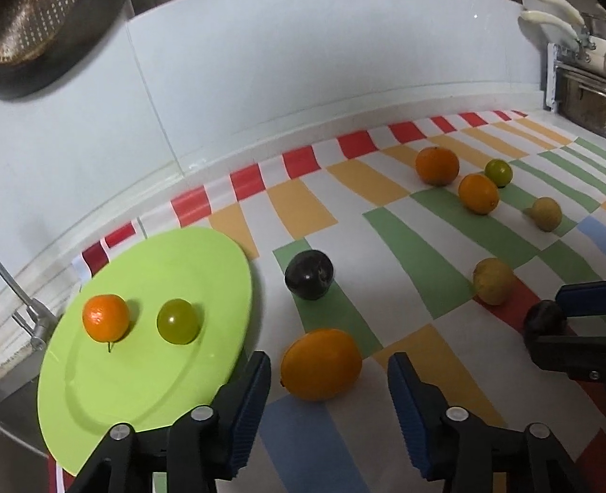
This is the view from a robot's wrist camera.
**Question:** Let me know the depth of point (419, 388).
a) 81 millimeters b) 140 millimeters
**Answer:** a

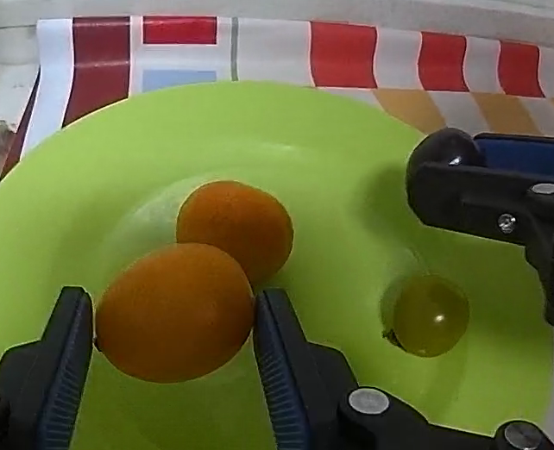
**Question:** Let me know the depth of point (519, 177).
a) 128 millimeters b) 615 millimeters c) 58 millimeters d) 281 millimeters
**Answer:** a

